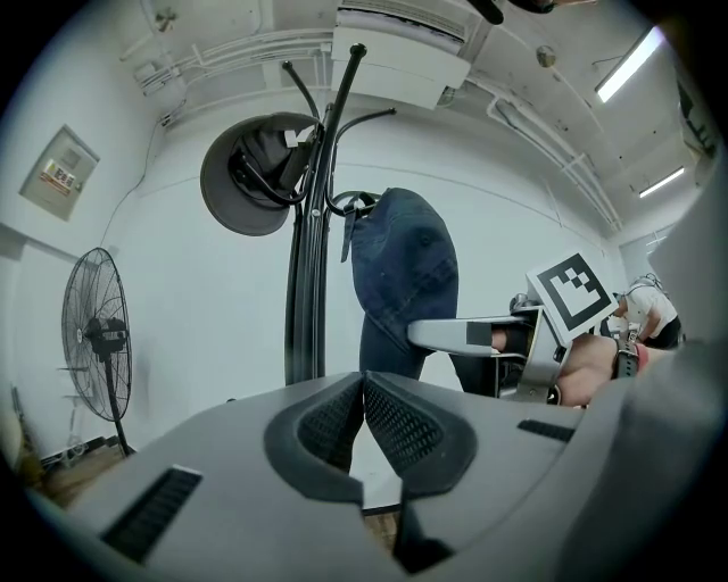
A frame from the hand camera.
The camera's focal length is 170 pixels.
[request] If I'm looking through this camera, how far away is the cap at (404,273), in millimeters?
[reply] Around 157 mm.
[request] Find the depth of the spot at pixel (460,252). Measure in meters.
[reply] About 1.017 m.
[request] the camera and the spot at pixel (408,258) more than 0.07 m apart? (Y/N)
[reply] Y
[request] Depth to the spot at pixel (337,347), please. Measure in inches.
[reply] It's about 29.0 in away.
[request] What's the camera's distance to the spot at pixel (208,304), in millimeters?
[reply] About 674 mm from the camera.
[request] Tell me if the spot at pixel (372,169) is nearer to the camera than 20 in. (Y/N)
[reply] N
